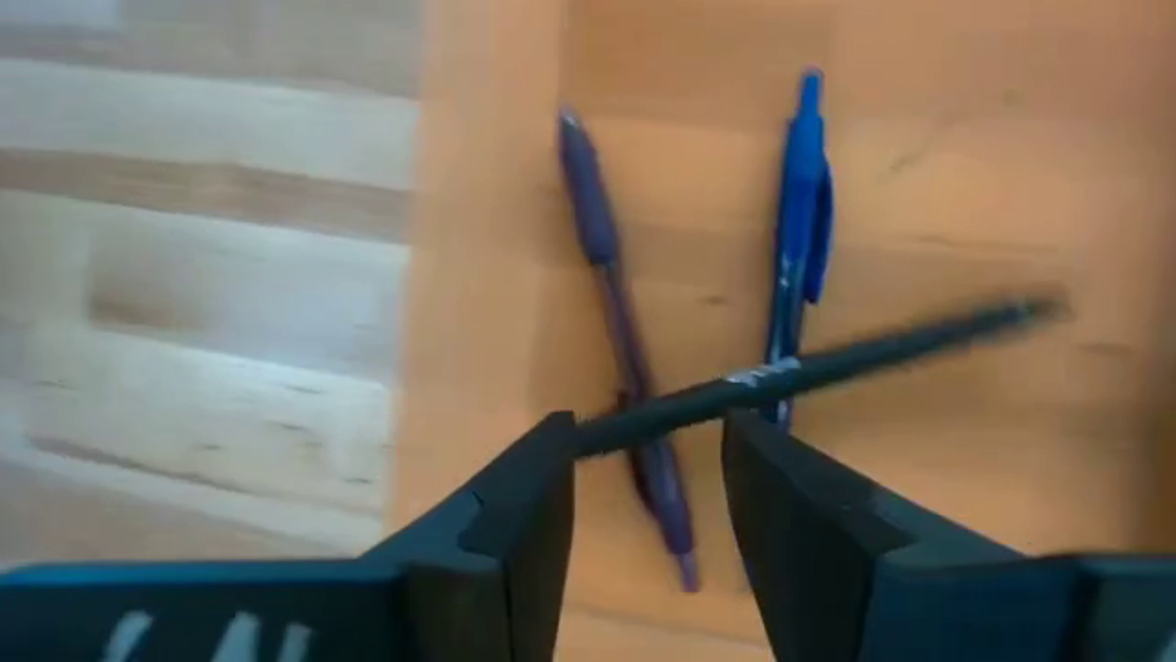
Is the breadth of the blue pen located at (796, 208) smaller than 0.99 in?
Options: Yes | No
Yes
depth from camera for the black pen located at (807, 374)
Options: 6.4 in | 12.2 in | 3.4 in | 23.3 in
6.4 in
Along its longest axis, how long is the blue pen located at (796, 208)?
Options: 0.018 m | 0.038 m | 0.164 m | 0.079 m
0.079 m
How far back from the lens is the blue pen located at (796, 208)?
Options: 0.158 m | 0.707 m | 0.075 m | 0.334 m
0.158 m
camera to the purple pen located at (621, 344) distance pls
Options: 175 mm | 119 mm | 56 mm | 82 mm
175 mm
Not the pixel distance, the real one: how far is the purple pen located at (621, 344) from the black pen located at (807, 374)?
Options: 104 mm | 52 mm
52 mm
